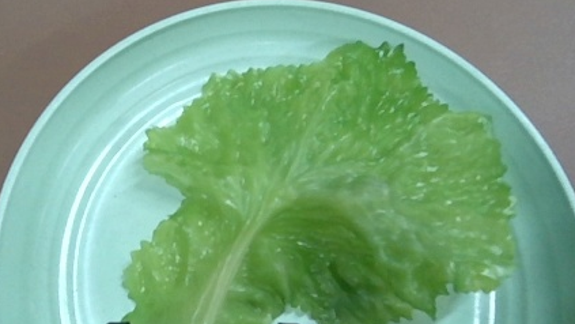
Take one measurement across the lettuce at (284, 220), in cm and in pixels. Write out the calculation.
True span: about 13.5 cm
Edges: (134, 306), (475, 113)
Apparent span = sqrt((475 - 134)^2 + (306 - 113)^2) = 392 px
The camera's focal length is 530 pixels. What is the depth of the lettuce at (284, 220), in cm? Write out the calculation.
Depth = focal length * true span / apparent span = 530 * 13.5 / 392 = 18.3 cm
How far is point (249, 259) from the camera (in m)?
0.172
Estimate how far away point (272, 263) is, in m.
0.173
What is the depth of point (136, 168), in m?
0.196
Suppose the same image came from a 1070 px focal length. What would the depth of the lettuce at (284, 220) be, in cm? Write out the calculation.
Depth = focal length * true span / apparent span = 1070 * 13.5 / 392 = 36.8 cm
